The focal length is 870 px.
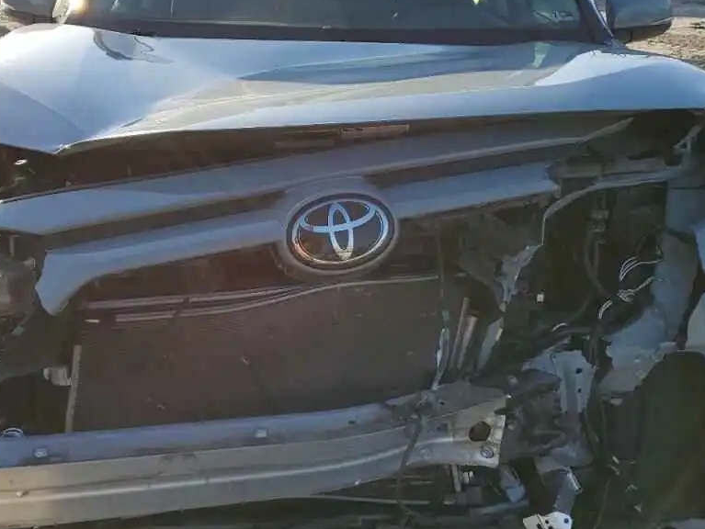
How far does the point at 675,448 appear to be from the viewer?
6.65 ft

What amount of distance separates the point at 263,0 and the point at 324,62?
0.70m

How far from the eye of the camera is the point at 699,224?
6.74 feet

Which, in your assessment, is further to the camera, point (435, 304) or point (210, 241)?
point (435, 304)

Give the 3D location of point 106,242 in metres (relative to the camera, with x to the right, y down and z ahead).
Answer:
(-0.47, -0.04, 1.64)

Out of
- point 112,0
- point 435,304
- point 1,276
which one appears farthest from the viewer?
point 112,0

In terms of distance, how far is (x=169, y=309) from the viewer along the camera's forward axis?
185 cm

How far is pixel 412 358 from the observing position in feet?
6.32

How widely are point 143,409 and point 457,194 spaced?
2.60ft

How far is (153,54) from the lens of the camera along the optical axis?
2315 millimetres

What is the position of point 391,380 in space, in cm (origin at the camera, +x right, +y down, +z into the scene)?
(8, 25, 190)

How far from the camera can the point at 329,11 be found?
108 inches

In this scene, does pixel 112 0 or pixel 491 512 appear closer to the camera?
pixel 491 512

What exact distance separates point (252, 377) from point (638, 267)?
37.6 inches

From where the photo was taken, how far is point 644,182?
6.78ft

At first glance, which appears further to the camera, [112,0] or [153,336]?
[112,0]

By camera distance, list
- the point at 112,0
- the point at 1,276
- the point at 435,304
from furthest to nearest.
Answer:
the point at 112,0 → the point at 435,304 → the point at 1,276

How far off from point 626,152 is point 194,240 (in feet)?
3.43

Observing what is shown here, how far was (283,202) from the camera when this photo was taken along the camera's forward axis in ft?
5.60

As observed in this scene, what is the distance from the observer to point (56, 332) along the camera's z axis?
1748 millimetres

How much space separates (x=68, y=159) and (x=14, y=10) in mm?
1807

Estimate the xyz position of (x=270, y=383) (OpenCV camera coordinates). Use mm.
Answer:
(-177, 256, 1873)

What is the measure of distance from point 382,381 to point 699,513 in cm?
79
